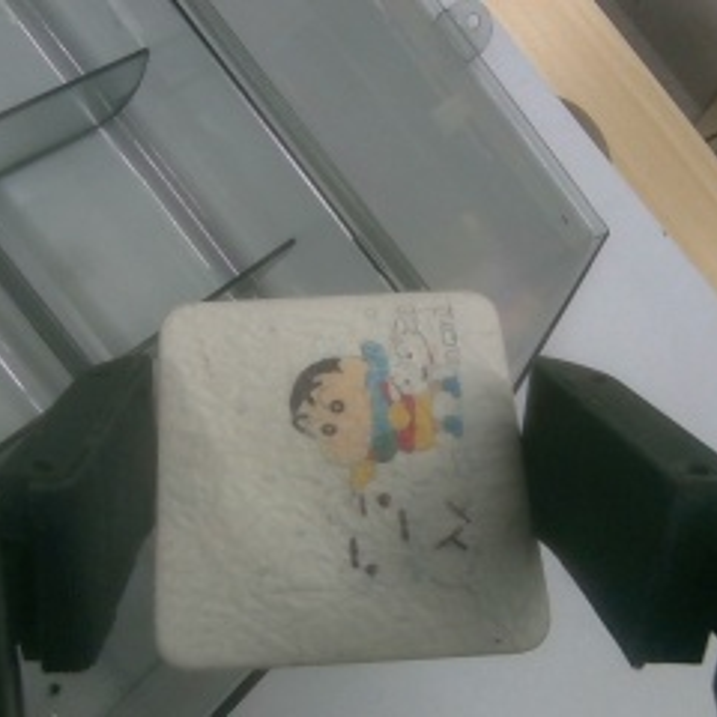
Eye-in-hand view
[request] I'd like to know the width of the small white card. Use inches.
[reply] 1.9 inches
